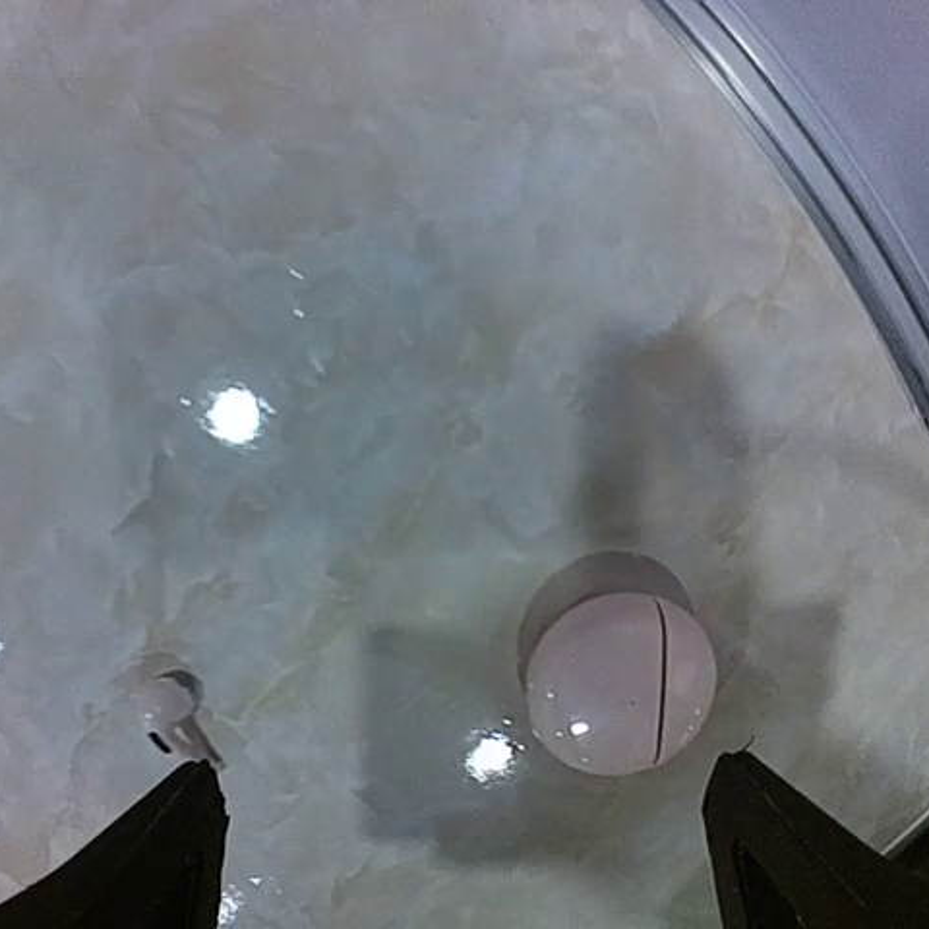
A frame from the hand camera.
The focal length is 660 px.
Q: How far ahead of the fingertips is the closed round pinkish-white case located at (620, 682), measured along the gripper's pointing direction?
A) 27 centimetres B) 16 centimetres C) 6 centimetres D) 9 centimetres
A: C
Q: What side-to-side motion aligns the claw with the closed round pinkish-white case located at (620, 682)?
A) right by 4 centimetres B) left by 4 centimetres
A: A
Q: What forward distance along the gripper's axis separates the fingertips from the metal table rail located at (920, 370)?
A) 5 centimetres B) 11 centimetres
A: B
Q: What's the sideways correction so the jaws line up with the metal table rail located at (920, 370)?
A) left by 15 centimetres B) right by 15 centimetres
A: B
